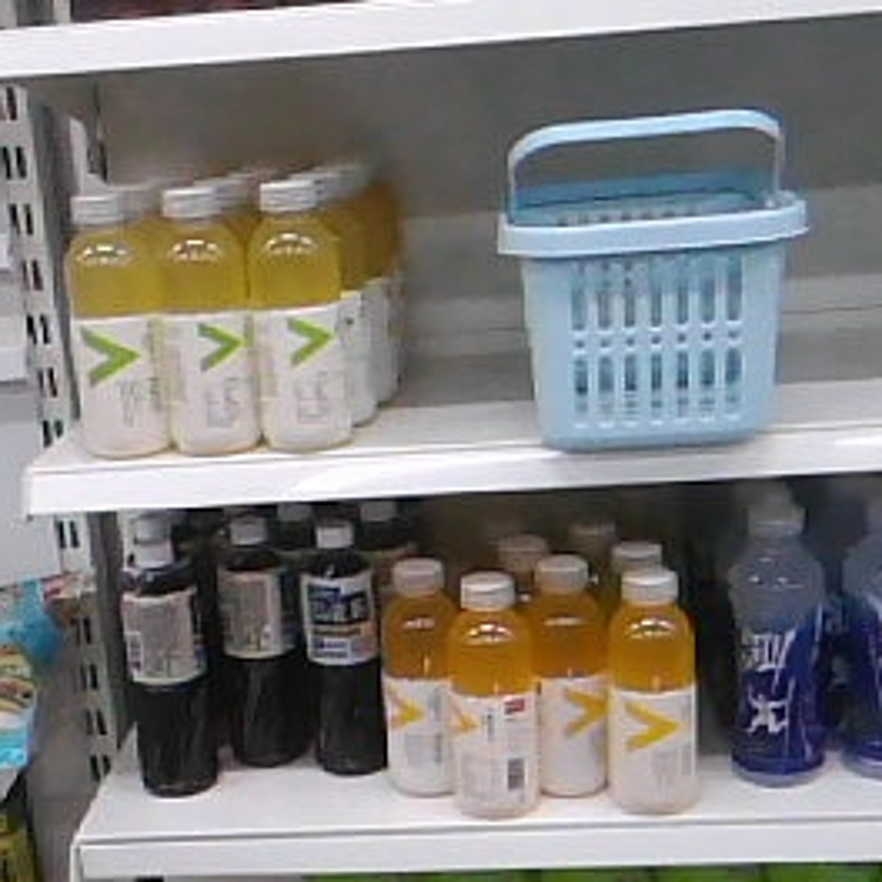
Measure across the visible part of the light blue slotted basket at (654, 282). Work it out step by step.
Physical size ≈ 16.5 cm
Edge pixels: (523, 293), (782, 272)
Size in pixels = sqrt((782 - 523)^2 + (293 - 272)^2) = 260 px
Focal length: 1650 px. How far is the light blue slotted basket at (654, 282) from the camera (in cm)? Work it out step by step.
Distance = focal length * physical size / size in pixels = 1650 * 16.5 / 260 = 104.7 cm
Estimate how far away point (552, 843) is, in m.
1.238
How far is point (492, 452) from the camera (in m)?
1.141
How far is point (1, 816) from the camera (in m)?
1.591
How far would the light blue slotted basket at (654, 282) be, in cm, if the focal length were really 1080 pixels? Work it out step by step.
Distance = focal length * physical size / size in pixels = 1080 * 16.5 / 260 = 68.5 cm
